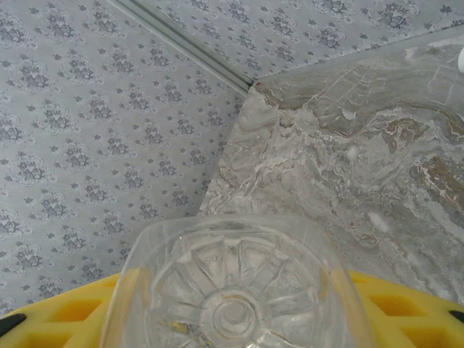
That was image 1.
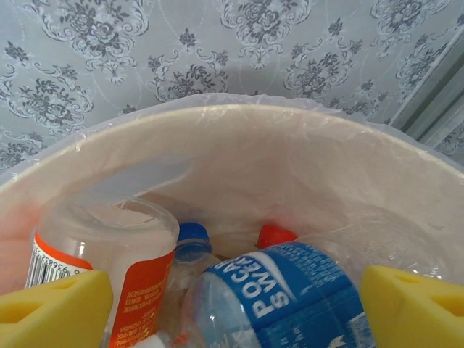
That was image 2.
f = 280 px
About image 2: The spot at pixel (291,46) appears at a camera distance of 9 inches.
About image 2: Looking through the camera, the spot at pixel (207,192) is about 7 inches away.
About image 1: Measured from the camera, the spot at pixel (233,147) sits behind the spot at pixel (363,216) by 13 inches.
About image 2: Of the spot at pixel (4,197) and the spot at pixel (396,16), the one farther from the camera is the spot at pixel (396,16).
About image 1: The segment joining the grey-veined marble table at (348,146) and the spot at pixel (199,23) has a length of 17 inches.
